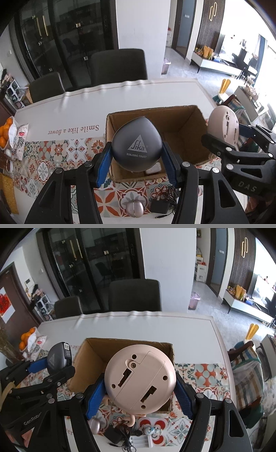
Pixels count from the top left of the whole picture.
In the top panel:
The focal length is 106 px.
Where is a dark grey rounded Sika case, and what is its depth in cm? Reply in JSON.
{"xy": [137, 144], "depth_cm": 9.7}
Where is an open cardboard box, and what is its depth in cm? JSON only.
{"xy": [181, 120], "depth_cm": 29.6}
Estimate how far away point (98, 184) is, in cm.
6.2
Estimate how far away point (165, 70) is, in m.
1.73
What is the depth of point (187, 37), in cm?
239.3
